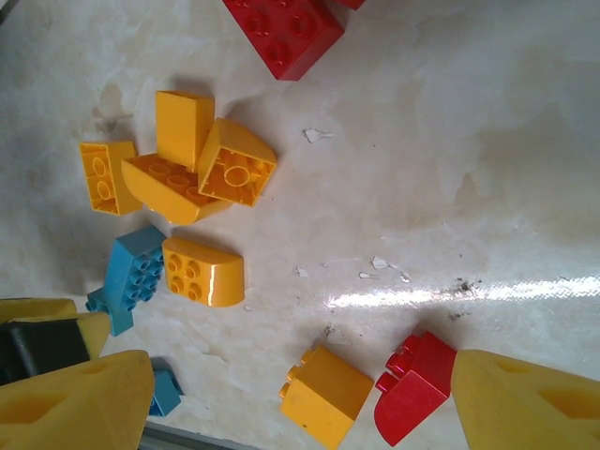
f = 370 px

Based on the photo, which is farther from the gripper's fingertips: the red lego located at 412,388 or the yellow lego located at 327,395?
The yellow lego
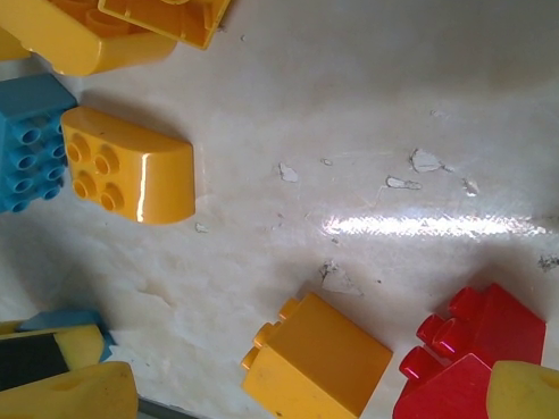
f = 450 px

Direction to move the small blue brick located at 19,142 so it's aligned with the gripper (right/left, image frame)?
Right
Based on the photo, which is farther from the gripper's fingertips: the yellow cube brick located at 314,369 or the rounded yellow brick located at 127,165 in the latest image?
The rounded yellow brick
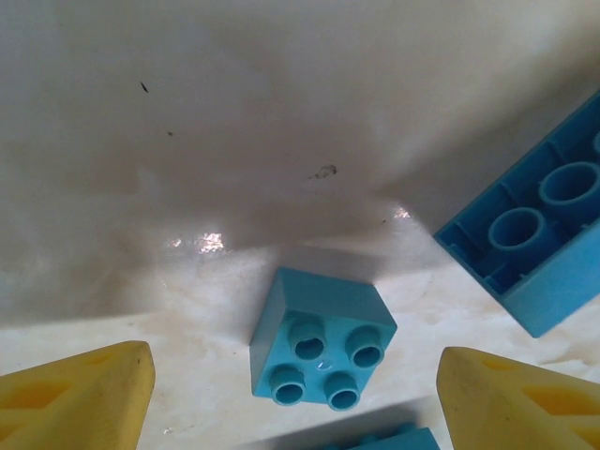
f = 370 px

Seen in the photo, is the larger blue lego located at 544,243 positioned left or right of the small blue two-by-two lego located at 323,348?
Right
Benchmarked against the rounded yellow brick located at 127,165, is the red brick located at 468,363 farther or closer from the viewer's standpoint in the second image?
Closer
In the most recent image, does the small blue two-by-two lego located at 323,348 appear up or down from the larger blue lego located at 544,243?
Down
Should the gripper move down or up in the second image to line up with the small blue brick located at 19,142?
Up
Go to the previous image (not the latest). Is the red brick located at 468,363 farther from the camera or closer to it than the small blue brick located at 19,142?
Closer
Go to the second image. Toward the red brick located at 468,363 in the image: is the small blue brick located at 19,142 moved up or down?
Down
